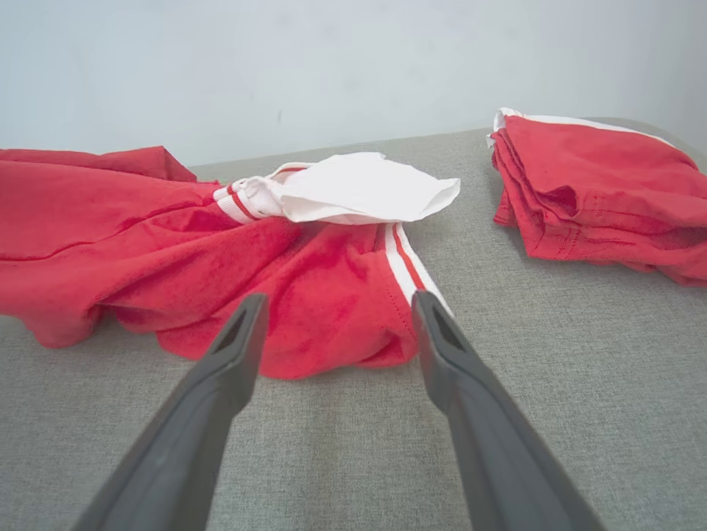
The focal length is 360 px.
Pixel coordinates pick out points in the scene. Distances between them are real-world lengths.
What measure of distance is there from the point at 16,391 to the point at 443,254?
0.293m

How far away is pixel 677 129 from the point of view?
0.571 metres

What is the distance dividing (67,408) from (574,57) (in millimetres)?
691

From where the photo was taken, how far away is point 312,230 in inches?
8.55

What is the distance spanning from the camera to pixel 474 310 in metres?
0.217

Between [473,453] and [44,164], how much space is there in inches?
11.18

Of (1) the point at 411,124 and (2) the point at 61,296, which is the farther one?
(1) the point at 411,124

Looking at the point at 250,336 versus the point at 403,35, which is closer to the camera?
the point at 250,336

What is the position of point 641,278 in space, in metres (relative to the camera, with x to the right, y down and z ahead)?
(0.179, 0.008, 0.219)

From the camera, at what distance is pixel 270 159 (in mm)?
443

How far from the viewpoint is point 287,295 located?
0.193 m

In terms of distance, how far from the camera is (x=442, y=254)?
255mm

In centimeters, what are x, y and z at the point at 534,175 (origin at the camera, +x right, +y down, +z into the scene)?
(12.0, -6.0, 24.1)

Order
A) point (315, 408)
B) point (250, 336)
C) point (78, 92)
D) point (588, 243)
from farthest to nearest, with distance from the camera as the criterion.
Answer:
point (78, 92) > point (588, 243) > point (315, 408) > point (250, 336)

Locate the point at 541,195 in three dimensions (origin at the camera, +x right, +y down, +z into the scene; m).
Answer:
(0.117, -0.043, 0.227)

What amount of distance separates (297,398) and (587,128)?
0.980 ft

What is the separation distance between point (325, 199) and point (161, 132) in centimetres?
53.0

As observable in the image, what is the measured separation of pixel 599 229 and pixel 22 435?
0.355 m

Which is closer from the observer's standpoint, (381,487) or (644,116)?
(381,487)

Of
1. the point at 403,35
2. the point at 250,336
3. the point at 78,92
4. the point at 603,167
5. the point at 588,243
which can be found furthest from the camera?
the point at 78,92

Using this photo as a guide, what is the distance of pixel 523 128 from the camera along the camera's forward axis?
287mm

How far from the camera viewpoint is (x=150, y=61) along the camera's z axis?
21.15 inches

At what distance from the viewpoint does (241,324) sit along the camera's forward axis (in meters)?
0.098
